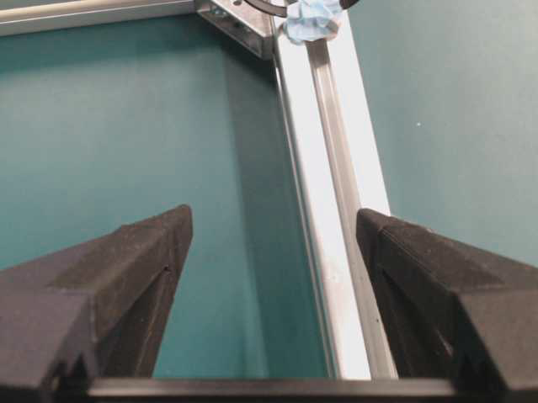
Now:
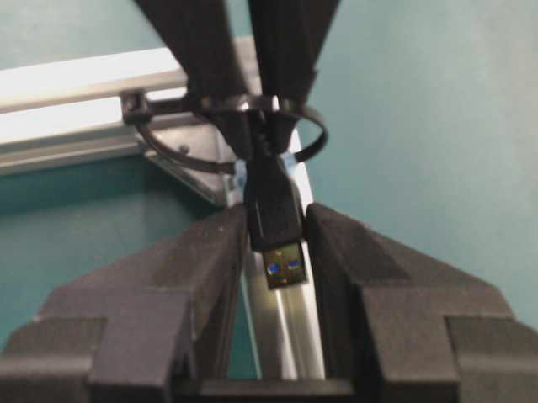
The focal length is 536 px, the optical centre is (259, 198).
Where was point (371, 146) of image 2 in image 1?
[404, 16]
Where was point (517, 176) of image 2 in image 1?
[537, 47]
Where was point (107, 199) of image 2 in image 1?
[161, 53]
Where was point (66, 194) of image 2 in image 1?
[124, 48]
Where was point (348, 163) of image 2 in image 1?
[383, 30]
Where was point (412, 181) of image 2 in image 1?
[441, 47]
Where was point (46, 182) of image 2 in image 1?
[105, 36]
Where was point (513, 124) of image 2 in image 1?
out of view
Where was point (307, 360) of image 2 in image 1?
[346, 180]
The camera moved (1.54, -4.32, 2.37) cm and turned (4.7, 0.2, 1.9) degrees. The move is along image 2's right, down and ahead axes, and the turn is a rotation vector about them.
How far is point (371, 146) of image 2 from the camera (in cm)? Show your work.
Same point in image 1: (404, 16)
Lens distortion: small
With the camera's turn undone = (404, 16) rotated by (-4.7, -0.2, -1.9) degrees = (393, 59)
Parallax in y = 59 - 146 = -87 px
Pixels from centre = 59 - 198 = -139 px
Depth = (focal length * move down - pixels from centre * move ahead) / parallax = (536 * (-4.32) - (-139) * 2.37) / (-87) = (-2315.52 - (-329.43)) / (-87) = -1986.09 / (-87) = 22.8 cm
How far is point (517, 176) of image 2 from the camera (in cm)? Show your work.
Same point in image 1: (537, 47)
Lens distortion: small
With the camera's turn undone = (537, 47) rotated by (-4.7, -0.2, -1.9) degrees = (525, 85)
Parallax in y = 85 - 176 = -91 px
Pixels from centre = 85 - 198 = -113 px
Depth = (focal length * move down - pixels from centre * move ahead) / parallax = (536 * (-4.32) - (-113) * 2.37) / (-91) = (-2315.52 - (-267.81)) / (-91) = -2047.71 / (-91) = 22.5 cm
